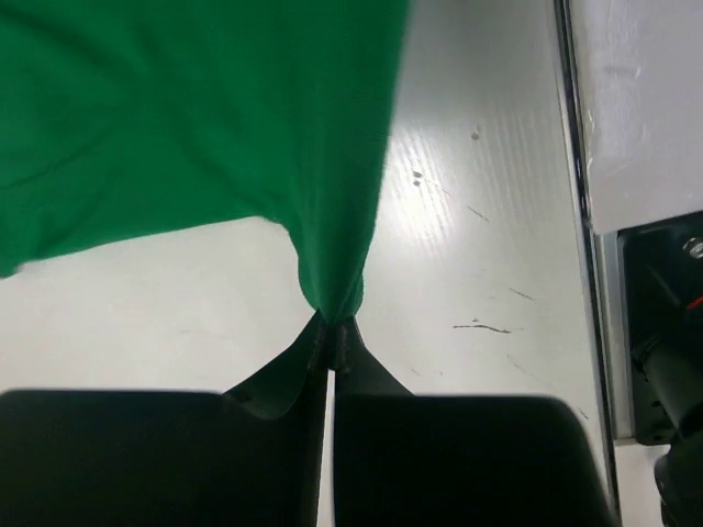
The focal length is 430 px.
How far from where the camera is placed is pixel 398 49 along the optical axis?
22.7cm

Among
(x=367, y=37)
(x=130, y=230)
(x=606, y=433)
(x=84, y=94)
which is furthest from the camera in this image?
(x=606, y=433)

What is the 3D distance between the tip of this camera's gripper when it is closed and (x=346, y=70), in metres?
0.150

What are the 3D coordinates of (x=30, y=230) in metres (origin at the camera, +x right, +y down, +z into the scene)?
(-0.234, -0.027, 0.311)

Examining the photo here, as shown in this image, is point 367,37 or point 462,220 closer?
point 367,37

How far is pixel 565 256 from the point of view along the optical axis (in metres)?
0.276

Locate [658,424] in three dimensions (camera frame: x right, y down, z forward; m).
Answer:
(0.239, 0.122, 0.332)

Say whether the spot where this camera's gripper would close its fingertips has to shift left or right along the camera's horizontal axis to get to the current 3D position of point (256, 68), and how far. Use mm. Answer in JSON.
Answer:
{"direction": "left", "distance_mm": 47}

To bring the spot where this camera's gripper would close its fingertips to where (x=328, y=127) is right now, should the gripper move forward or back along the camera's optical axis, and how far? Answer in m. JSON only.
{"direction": "forward", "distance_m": 0.101}

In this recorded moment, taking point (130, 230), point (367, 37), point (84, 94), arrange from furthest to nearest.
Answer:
point (130, 230), point (84, 94), point (367, 37)

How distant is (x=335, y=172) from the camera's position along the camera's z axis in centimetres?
26.3

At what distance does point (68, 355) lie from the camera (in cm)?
39.9

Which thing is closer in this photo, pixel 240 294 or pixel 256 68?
pixel 256 68

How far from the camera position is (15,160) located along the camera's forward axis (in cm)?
28.4

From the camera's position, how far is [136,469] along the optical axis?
0.031 metres

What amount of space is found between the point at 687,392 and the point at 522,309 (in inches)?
4.00

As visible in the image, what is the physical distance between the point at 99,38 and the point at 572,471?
298 mm

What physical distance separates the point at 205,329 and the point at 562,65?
30.9 cm

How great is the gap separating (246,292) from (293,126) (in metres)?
0.135

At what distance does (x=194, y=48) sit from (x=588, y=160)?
227 millimetres

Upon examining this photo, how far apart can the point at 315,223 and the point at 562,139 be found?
0.501 ft

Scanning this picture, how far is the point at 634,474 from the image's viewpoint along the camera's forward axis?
1.199 feet

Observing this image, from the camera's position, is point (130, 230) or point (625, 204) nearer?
point (625, 204)

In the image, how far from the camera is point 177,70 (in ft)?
0.805

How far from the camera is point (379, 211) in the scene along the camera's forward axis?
0.278 metres

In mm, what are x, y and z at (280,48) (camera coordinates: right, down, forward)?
(-38, -117, 230)

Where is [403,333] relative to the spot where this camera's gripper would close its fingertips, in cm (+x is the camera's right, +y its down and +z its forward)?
(4.6, 3.3, 17.9)
